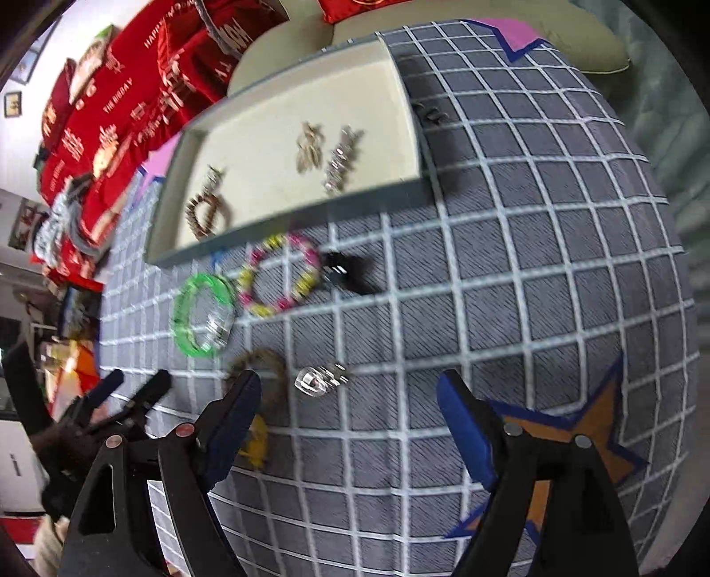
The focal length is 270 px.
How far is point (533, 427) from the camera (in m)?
0.12
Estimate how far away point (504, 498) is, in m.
0.05
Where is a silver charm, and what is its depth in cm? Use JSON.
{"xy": [314, 381], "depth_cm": 18.0}
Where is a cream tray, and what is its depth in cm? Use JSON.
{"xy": [353, 87], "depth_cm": 21.3}
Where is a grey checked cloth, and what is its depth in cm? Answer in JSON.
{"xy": [541, 263], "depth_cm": 13.8}
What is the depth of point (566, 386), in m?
0.12
